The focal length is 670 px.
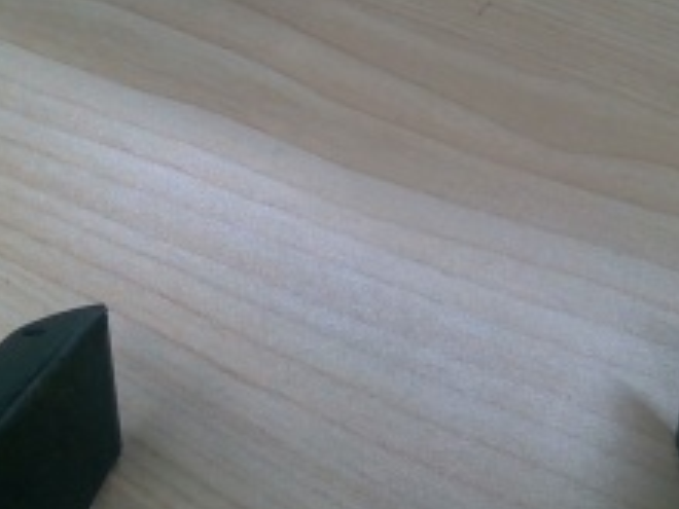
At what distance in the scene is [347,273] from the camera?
152 millimetres

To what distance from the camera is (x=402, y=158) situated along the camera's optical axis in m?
0.168

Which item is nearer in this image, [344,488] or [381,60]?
[344,488]

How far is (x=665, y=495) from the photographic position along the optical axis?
4.92 inches

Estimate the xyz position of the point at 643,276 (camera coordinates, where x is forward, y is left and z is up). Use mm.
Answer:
(148, -67, -5)

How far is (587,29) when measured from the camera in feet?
0.615

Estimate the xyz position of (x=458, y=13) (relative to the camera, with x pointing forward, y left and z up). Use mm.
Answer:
(193, -34, 68)

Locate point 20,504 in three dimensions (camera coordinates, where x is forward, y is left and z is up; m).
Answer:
(0.069, 0.034, -0.026)

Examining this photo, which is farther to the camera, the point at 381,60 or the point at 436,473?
the point at 381,60

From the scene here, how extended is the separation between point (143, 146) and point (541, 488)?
0.123 metres

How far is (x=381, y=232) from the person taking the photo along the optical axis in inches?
6.16

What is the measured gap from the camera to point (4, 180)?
0.551 ft

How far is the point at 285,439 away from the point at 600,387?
0.213ft

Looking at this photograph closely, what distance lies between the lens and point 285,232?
15.8cm

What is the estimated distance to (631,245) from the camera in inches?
5.97

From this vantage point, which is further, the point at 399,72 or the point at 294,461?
the point at 399,72

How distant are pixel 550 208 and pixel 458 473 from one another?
0.218 ft

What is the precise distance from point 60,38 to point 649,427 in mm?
181

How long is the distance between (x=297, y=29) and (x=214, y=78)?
0.029 meters

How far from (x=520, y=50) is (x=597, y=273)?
70 millimetres

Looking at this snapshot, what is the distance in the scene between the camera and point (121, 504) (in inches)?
4.87
